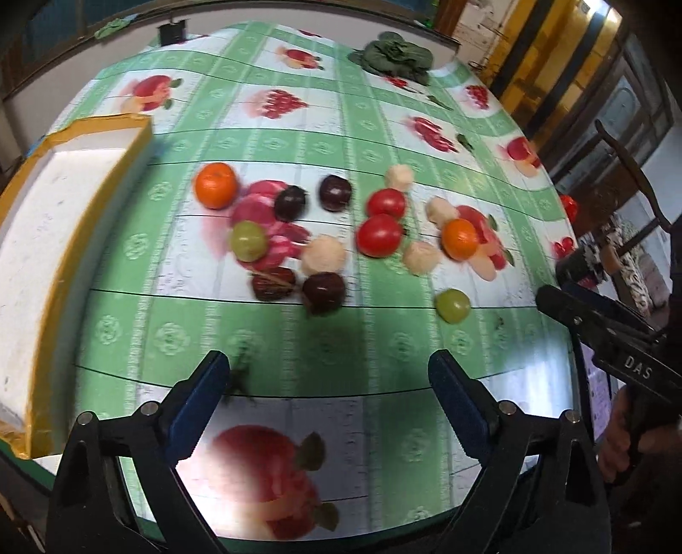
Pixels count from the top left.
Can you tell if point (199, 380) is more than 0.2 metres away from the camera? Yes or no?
No.

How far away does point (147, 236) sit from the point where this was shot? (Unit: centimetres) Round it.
17 centimetres.

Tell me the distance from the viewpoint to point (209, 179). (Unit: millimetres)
165 millimetres.

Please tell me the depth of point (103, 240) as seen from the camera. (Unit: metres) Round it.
0.15 metres.

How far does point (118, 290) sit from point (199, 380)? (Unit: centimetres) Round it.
12 centimetres.

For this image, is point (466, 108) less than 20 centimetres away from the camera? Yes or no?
No.

